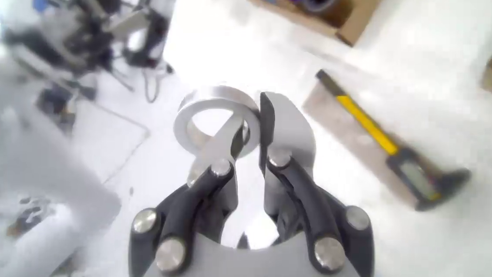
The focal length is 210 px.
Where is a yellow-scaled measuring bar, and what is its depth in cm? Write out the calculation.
Location: (372, 128)
Edges: (318, 72), (396, 153)
Apparent size = sqrt((396 - 318)**2 + (153 - 72)**2) = 112 px
Physical size ~ 16.1 cm
Depth = focal length * physical size / apparent size = 210 * 16.1 / 112 = 30.2 cm
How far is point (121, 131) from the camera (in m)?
2.96
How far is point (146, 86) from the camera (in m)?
2.70
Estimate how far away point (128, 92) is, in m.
3.02
